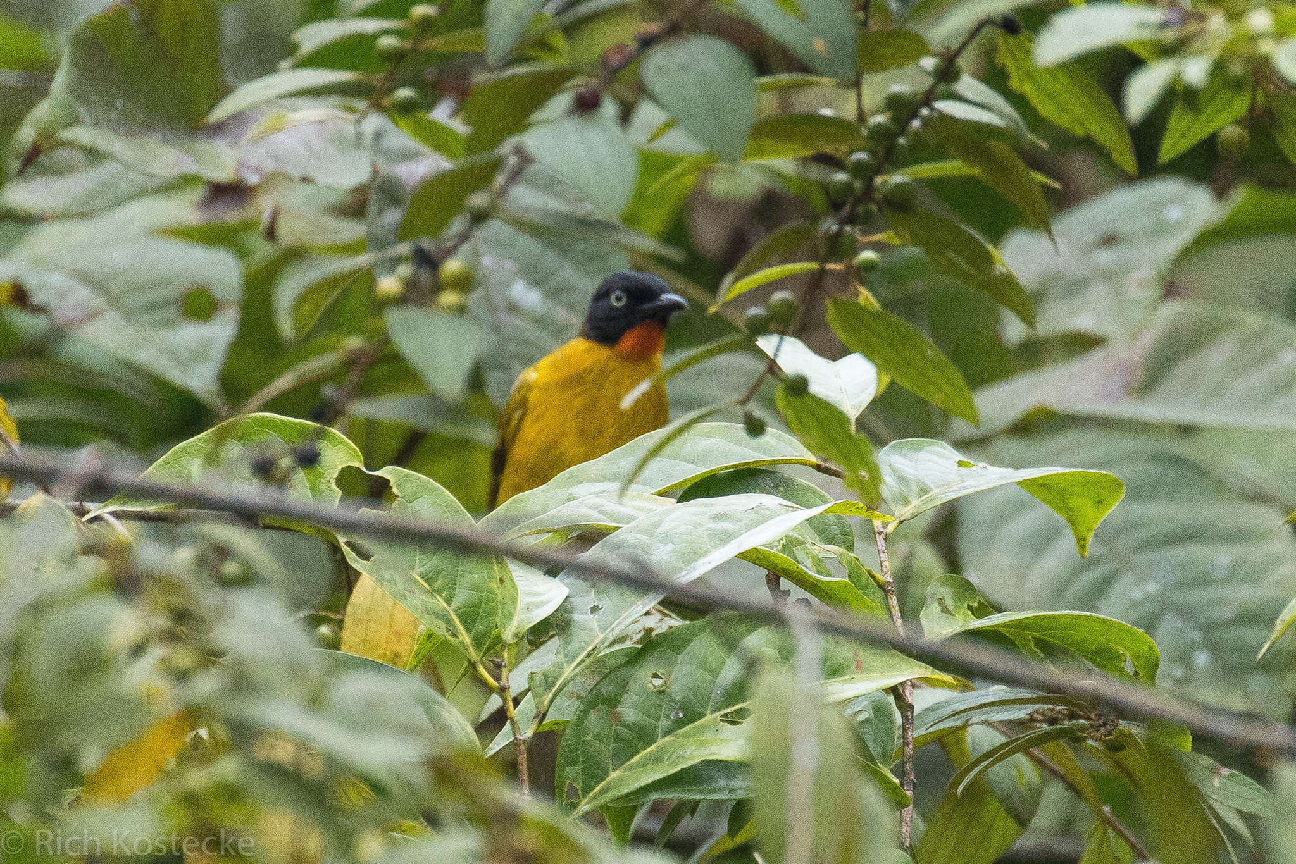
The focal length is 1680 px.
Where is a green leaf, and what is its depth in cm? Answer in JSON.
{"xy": [657, 472], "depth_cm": 66.5}
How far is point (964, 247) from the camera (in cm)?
65.1
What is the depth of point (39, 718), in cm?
40.3
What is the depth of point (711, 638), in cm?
59.0
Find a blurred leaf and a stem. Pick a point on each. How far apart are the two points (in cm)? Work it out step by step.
Blurred leaf: at (240, 456), depth ≈ 63.3 cm
Stem: at (900, 693), depth ≈ 62.1 cm
Gap in the image plane ≈ 26.2 cm
Depth gap = 63.3 - 62.1 = 1.2 cm
Total distance = √(gap in the image plane² + depth gap²) = √(26.2² + 1.2²) = 26.2 cm
